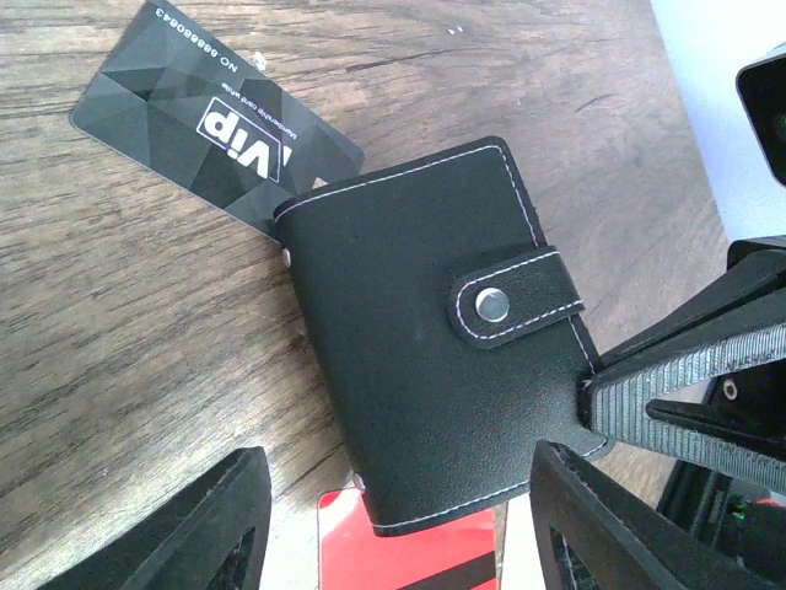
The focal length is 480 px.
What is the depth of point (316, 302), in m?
0.144
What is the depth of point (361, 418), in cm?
13.9
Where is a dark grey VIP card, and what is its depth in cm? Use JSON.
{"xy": [173, 98], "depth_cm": 14.6}
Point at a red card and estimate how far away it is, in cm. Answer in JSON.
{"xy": [448, 556], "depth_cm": 18.8}
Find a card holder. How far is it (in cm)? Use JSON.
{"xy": [440, 304], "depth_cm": 14.1}
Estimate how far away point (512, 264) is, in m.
0.139
